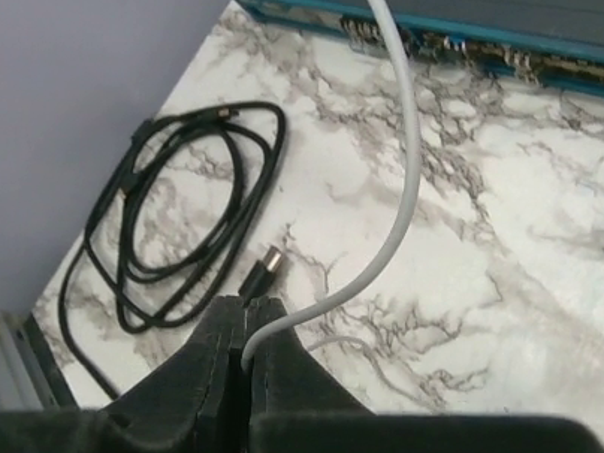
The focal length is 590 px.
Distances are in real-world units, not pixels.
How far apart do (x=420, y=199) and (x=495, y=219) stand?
49 millimetres

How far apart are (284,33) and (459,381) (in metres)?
0.331

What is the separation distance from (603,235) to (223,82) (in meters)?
0.354

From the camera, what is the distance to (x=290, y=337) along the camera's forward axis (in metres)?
0.113

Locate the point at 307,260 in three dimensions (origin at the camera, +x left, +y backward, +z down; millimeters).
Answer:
(-3, -381, 22)

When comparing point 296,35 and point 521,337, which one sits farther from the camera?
point 296,35

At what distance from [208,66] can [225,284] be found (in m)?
0.237

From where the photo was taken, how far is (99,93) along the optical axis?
1.910ft

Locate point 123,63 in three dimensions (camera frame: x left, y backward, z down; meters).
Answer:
(0.180, -0.585, -0.164)

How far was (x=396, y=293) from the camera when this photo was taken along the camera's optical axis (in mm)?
330

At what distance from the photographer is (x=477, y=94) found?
1.153 feet

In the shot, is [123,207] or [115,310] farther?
[123,207]

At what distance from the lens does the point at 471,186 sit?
1.078 ft

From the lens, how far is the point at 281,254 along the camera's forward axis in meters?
0.385

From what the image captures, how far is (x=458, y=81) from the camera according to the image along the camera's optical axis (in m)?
0.364

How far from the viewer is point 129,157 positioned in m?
0.565

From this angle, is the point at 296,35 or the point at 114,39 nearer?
the point at 296,35

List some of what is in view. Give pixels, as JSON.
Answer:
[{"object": "cable", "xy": [410, 130]}]
